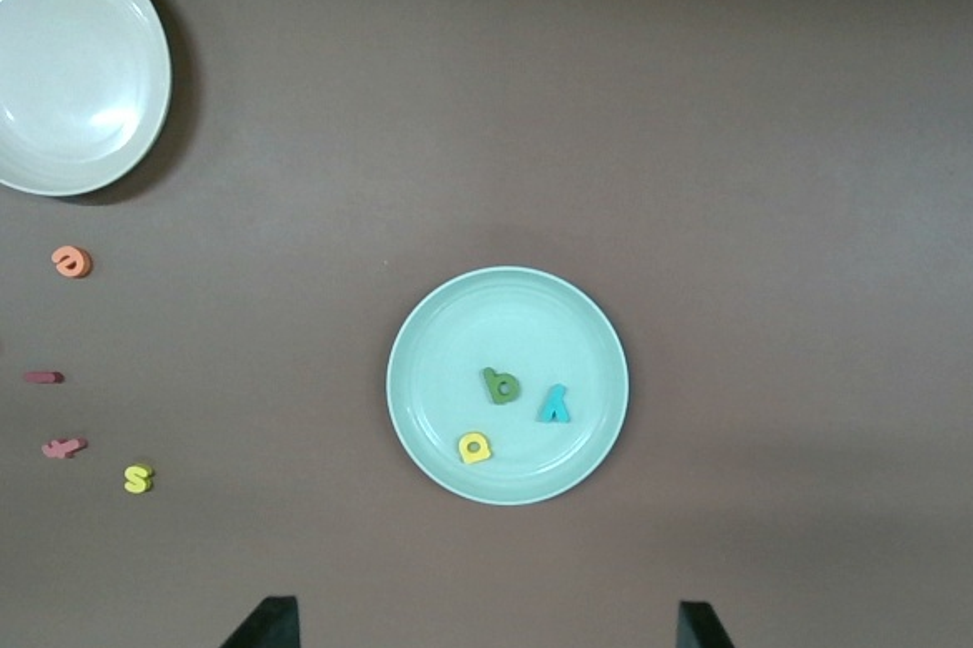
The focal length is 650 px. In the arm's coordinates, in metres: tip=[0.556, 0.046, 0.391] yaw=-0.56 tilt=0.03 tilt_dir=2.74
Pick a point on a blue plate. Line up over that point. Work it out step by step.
Blue plate: at (519, 321)
Where the gripper would land: (532, 396)
Offset right in the image ≈ -0.009 m
Offset up in the image ≈ 0.064 m
Image right, in the arm's axes = (cos(yaw), sin(yaw)) = (cos(-0.56), sin(-0.56)) = (0.847, -0.531)
Image up, in the arm's axes = (-sin(yaw), cos(yaw)) = (0.531, 0.847)
Move = offset right × image right + offset up × image up = -0.009 × (0.847, -0.531) + 0.064 × (0.531, 0.847) = (0.026, 0.059) m
New position = tip + move = (0.556, 0.046) + (0.026, 0.059) = (0.582, 0.105) m
Length of the move = √(0.026² + 0.059²) = 0.064 m
Lined up to begin with (within 0.02 m)? 0.064 ≥ 0.02, so no
